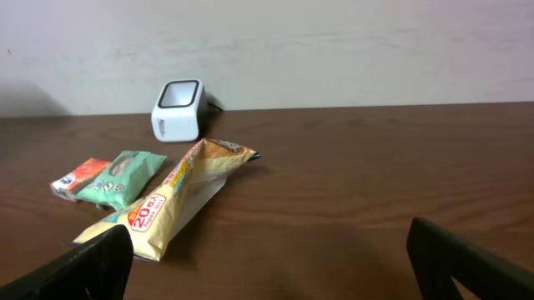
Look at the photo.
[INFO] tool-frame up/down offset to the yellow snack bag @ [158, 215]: 8.8 cm down.
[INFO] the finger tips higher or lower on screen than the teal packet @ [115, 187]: Lower.
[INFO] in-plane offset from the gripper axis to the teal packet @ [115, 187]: 20.0 cm left, 12.4 cm down.
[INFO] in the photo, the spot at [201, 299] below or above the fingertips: Below.
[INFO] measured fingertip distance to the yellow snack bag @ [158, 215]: 18.3 cm.
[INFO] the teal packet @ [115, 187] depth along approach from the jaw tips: 23.2 cm.
